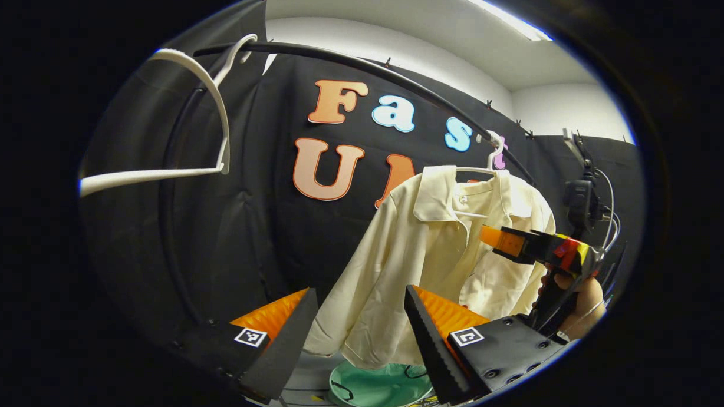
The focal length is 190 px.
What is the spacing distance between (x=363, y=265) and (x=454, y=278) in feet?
0.605

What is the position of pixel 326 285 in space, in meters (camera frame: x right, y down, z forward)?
(-0.200, 0.536, 0.973)

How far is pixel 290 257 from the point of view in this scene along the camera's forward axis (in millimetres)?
933

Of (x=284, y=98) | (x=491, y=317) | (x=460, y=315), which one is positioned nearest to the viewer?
(x=460, y=315)

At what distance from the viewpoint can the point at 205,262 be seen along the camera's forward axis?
51.1cm

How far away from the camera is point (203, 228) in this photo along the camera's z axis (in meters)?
0.518

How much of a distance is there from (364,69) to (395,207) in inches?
10.40

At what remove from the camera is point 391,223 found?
0.344m

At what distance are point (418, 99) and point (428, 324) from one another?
3.627ft

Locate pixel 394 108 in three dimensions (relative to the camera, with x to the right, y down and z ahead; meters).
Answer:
(0.170, -0.560, 0.851)

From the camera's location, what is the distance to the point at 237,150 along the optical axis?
2.200 feet

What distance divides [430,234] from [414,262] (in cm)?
6.4

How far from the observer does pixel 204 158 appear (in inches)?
19.17

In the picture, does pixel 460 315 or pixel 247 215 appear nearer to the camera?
pixel 460 315

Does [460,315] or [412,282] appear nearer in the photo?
[460,315]

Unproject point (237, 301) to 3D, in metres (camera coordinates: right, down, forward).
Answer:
(-0.605, 0.540, 0.649)

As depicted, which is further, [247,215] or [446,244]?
[247,215]

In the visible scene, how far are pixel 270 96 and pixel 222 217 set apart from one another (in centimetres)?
69.7

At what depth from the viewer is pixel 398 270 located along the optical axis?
1.083 ft

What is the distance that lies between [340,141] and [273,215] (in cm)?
53.9

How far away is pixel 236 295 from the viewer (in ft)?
2.142

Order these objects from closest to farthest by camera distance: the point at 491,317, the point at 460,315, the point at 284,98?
the point at 460,315 → the point at 491,317 → the point at 284,98

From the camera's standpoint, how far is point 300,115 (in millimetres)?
787
